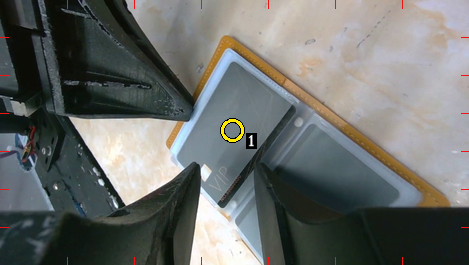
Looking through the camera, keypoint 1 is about 16.2 cm away.
